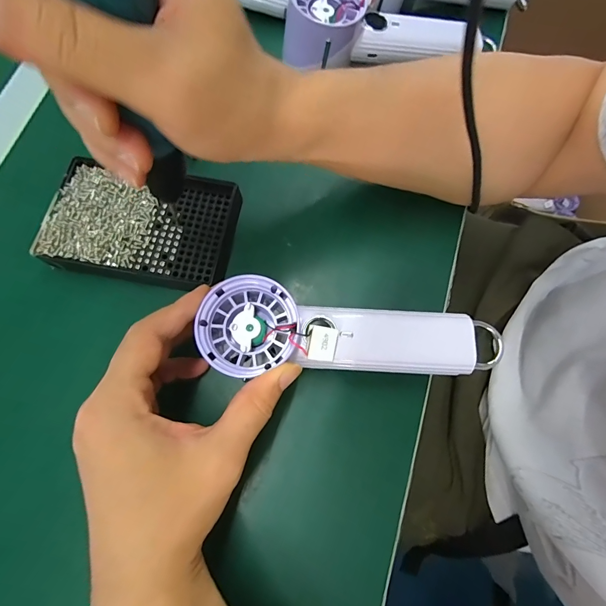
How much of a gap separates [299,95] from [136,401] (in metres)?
0.168

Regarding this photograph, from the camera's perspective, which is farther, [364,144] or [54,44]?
[364,144]

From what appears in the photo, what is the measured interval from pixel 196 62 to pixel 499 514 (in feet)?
1.516

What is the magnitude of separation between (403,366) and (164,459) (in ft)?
0.483

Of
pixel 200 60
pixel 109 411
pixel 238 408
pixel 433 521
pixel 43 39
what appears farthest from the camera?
pixel 433 521

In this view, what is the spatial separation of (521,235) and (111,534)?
0.495 m

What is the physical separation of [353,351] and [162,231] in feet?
0.567

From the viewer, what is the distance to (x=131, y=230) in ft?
0.885

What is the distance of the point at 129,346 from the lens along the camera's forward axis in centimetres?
18.1

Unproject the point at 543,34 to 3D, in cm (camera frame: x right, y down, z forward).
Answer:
(63.4, -70.9, 92.7)

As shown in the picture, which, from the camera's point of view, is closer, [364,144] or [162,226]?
[364,144]

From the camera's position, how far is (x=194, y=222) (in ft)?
0.910

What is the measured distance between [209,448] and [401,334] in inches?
5.18

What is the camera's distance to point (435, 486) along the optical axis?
0.374 m

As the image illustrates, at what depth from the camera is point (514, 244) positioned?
438 millimetres

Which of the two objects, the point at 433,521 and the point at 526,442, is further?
the point at 433,521

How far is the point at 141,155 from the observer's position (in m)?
0.157

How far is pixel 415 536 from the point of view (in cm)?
39.6

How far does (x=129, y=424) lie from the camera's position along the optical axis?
0.163 meters

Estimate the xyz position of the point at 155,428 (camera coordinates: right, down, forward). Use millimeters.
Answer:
(-71, 60, 169)

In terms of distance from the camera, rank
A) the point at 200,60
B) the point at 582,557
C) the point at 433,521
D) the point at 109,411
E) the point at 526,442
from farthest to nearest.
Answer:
1. the point at 433,521
2. the point at 526,442
3. the point at 582,557
4. the point at 109,411
5. the point at 200,60

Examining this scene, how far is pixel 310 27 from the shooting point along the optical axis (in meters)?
0.274

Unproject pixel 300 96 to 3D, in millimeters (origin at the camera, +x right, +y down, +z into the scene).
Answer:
(-1, -101, 171)
